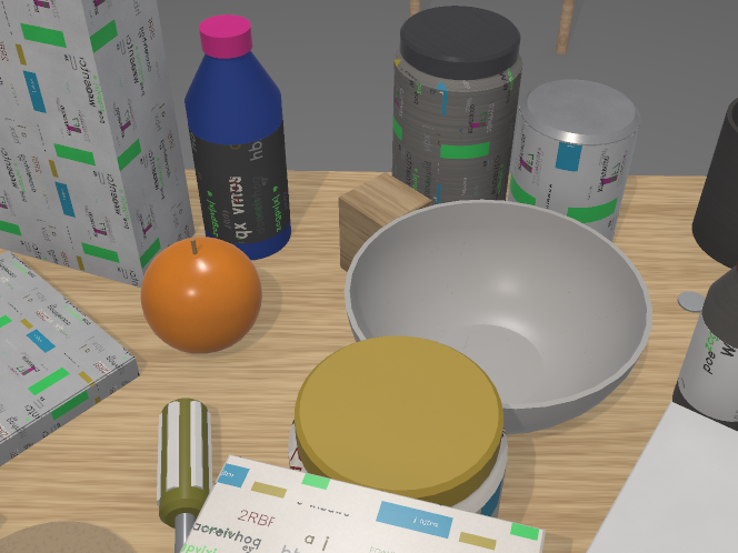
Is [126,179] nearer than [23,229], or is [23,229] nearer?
[126,179]

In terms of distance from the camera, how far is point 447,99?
1.772 ft

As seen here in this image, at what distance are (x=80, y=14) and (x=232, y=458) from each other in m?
0.286

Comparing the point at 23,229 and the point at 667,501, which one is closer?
the point at 667,501

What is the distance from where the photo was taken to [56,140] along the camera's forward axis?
52.0 cm

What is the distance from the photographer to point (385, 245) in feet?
1.736

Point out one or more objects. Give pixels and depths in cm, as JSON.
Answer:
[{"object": "jar", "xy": [456, 103], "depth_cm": 54.1}]

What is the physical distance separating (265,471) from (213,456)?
22.6 centimetres

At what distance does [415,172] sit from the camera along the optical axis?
0.587m

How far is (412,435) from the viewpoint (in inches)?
12.22

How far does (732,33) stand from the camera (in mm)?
2324

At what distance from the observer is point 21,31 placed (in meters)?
0.476

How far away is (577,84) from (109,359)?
332mm

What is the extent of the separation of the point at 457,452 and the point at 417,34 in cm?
32.2

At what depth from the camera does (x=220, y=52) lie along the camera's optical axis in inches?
20.24

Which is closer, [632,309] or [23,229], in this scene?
[632,309]

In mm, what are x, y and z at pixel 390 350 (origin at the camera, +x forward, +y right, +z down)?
(341, 8, 29)

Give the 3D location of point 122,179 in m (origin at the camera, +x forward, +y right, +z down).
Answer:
(0.521, -0.144, -0.057)
